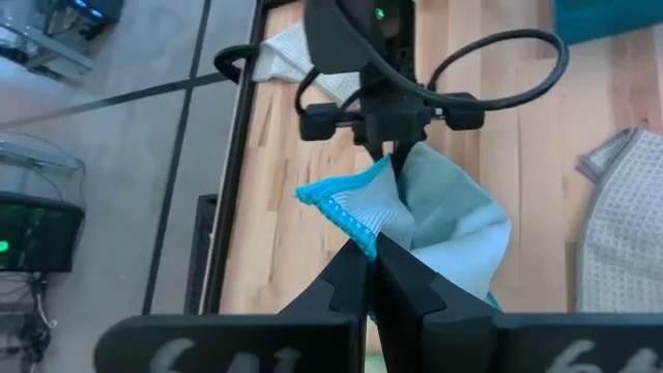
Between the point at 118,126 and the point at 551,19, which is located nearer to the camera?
the point at 551,19

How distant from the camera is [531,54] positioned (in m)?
0.43

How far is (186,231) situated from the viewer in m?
1.87

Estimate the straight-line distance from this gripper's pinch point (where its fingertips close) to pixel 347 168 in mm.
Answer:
408

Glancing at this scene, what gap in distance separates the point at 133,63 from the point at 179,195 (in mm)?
1364

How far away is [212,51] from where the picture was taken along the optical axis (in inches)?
84.82

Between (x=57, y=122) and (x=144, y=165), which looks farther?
(x=57, y=122)

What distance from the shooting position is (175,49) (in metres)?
2.37

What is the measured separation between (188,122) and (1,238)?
53.05 inches

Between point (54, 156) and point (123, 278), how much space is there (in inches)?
49.14

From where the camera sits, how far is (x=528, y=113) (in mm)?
412

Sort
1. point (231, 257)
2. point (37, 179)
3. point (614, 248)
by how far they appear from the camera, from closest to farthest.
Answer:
point (614, 248) → point (231, 257) → point (37, 179)

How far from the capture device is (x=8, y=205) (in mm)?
2087

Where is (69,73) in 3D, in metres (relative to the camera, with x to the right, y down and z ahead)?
(-2.392, -1.057, 2.995)

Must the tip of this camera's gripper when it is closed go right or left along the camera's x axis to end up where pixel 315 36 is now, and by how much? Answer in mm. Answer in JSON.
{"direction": "left", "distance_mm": 25}

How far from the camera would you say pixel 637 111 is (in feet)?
1.19

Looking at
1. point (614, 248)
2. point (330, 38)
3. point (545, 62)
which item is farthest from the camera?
point (545, 62)

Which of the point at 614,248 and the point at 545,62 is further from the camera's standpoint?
the point at 545,62

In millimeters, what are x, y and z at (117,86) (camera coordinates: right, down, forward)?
(-1713, -817, 2621)

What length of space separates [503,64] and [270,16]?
0.47 m

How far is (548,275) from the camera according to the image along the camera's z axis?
14.34 inches

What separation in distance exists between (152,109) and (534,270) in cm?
253.7

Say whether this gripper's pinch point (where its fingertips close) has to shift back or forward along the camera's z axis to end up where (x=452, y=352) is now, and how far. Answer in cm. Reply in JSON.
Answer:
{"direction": "back", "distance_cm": 6.3}

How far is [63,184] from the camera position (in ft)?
8.48

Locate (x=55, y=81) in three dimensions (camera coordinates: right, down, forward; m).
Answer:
(-2.660, -1.035, 3.159)

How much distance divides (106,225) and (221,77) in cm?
128.3

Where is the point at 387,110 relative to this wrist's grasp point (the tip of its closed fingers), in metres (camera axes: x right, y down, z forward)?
(0.036, -0.088, 0.181)
